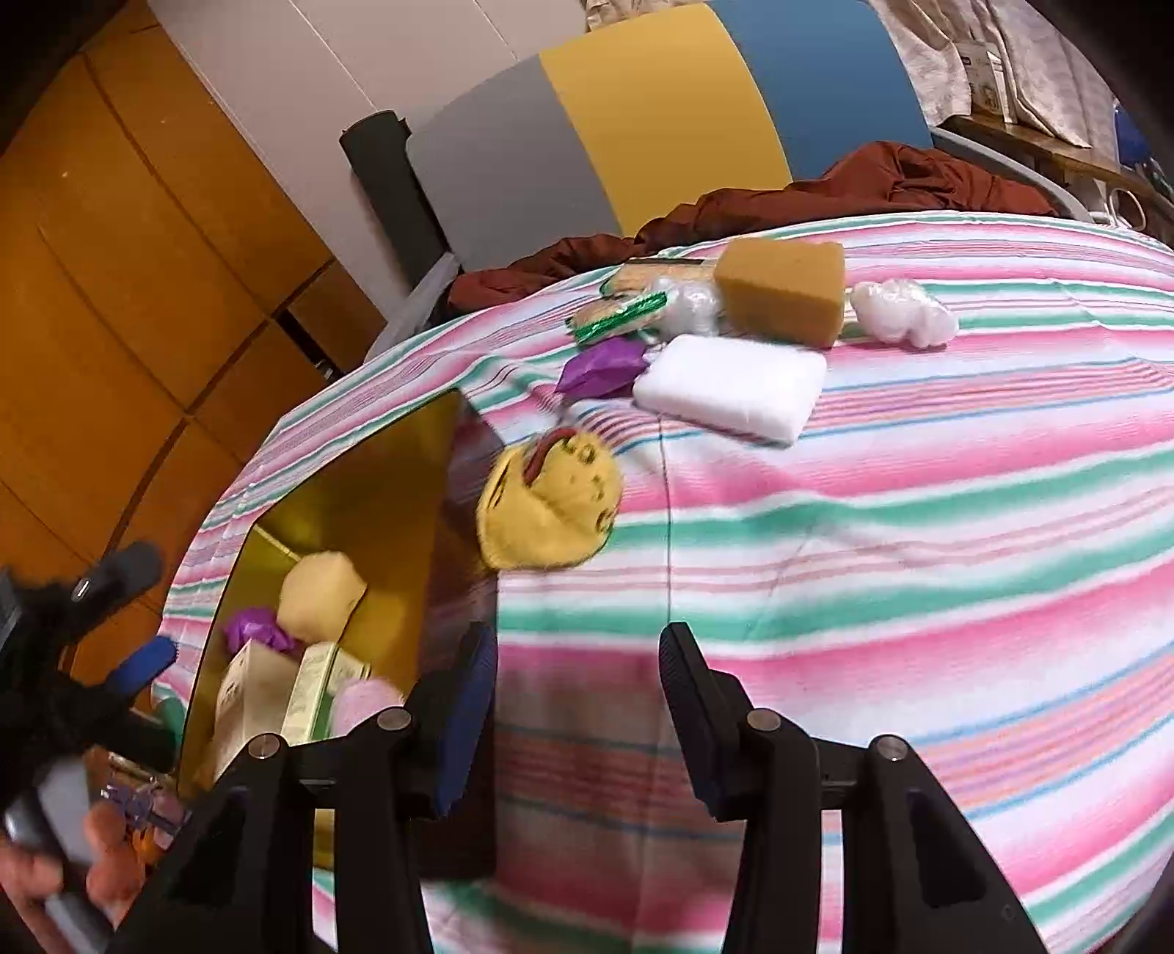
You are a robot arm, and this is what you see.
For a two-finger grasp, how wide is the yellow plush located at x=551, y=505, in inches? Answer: about 2.8 in
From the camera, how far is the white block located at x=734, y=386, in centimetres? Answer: about 20.8 cm
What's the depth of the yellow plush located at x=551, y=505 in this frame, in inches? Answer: about 7.8 in
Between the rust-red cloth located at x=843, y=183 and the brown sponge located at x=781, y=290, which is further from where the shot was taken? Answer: the rust-red cloth
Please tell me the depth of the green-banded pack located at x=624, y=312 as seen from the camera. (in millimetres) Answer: about 254 mm
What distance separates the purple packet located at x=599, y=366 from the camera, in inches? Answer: about 9.7 in
